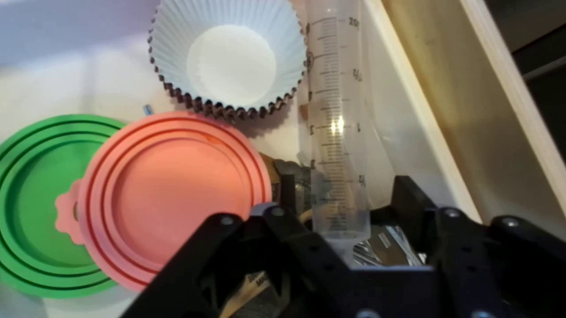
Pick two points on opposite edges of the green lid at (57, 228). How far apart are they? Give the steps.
Actual size ≈ 8.9 cm
Edges: (53, 298), (64, 115)
Apparent size = √((64 − 53)² + (298 − 115)²) = 183 px
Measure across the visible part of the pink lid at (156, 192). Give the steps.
Actual size ≈ 9.4 cm
Edges: (80, 244), (243, 134)
Apparent size = √((243 − 80)² + (244 − 134)²) = 197 px
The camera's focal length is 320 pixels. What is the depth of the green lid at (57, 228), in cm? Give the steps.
Distance from the camera = focal length × actual size / apparent size = 320 × 8.9 / 183 = 15.6 cm
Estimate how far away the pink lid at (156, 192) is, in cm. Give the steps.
Distance from the camera = focal length × actual size / apparent size = 320 × 9.4 / 197 = 15.3 cm
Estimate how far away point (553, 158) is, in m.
0.133
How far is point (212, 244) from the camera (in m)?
0.104
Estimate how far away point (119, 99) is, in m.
0.183
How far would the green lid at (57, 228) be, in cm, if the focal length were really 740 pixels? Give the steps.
Distance from the camera = focal length × actual size / apparent size = 740 × 8.9 / 183 = 36.0 cm
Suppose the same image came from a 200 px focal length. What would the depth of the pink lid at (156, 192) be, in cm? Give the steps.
Distance from the camera = focal length × actual size / apparent size = 200 × 9.4 / 197 = 9.5 cm
